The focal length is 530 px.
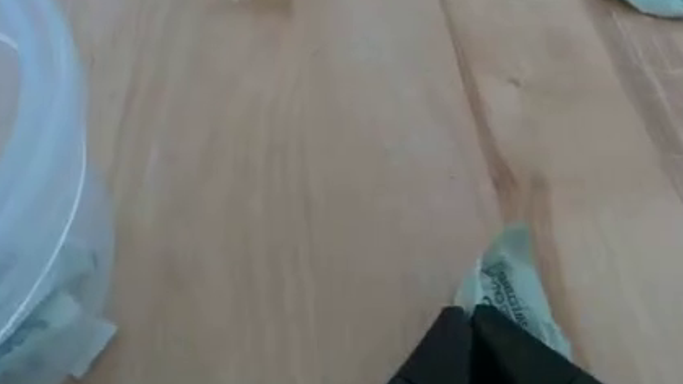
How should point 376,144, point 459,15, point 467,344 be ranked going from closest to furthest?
point 467,344, point 376,144, point 459,15

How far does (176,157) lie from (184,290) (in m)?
0.03

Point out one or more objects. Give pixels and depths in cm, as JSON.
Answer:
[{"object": "sweetener packet", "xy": [517, 295], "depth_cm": 10.0}]

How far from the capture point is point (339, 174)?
0.12 meters

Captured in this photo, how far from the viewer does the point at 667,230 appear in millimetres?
110

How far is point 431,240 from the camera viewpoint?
0.370ft

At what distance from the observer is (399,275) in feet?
0.36

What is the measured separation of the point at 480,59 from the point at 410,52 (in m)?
0.02

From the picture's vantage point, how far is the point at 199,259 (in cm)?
11.5

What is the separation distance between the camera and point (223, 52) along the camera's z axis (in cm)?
14.7

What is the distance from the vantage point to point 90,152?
0.13 meters

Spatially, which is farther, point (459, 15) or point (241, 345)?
point (459, 15)

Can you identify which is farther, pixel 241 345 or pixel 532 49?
pixel 532 49

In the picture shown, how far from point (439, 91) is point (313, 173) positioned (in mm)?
40

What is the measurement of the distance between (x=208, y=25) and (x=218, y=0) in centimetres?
1.0

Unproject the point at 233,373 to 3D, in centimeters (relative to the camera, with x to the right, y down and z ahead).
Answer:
(-2.0, 3.4, 10.1)

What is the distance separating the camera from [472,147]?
0.13 meters

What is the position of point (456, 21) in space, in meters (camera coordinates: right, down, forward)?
(0.033, -0.048, 0.149)
